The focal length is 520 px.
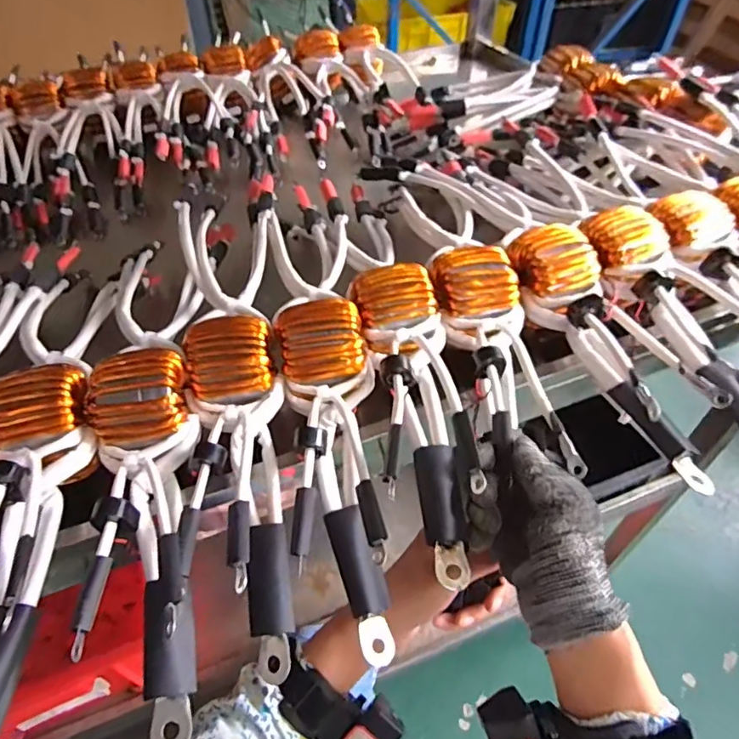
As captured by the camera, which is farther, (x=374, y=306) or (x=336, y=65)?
(x=336, y=65)

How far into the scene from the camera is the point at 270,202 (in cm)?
51.0

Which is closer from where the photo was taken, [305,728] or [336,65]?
[305,728]

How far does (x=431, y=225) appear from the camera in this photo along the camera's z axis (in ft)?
1.615

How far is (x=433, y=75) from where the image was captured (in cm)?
104.8

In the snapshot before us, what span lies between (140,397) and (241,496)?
99 millimetres

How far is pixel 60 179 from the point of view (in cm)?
65.8

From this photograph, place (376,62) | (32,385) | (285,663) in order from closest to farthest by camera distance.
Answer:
(285,663) < (32,385) < (376,62)

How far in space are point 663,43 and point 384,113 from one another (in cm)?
207.5

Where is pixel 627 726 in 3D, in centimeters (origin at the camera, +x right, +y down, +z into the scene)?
(13.5, 18.8, 27.2)

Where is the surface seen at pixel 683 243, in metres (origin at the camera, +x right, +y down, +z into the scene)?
(0.271, -0.108, 0.477)

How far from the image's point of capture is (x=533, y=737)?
0.955 feet

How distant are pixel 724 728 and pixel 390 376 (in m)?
1.879

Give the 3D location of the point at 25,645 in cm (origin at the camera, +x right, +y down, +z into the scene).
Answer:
(-19.6, 15.7, 27.9)

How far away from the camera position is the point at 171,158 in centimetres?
68.0

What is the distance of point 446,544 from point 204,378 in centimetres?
20.3

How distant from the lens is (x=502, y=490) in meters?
0.358

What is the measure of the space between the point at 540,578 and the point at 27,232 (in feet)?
2.243

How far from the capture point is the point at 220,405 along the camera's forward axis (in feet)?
1.226

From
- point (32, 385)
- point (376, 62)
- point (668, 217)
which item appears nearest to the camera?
point (32, 385)

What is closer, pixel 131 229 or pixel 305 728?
pixel 305 728

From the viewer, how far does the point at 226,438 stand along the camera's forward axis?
36.6 centimetres

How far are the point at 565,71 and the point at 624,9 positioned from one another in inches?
75.03
